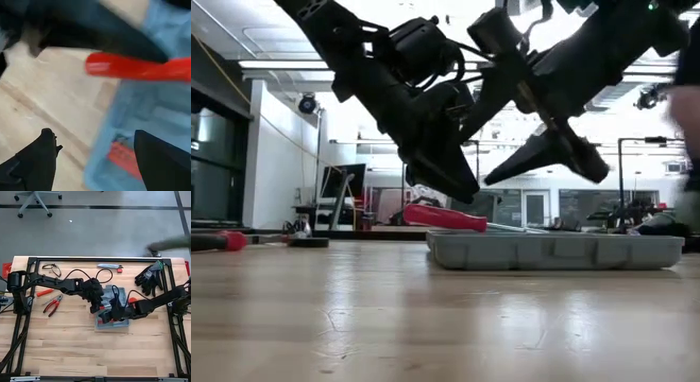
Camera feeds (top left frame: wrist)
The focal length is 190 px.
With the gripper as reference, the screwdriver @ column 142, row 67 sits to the right.
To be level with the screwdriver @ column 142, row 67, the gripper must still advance 4.4 cm.
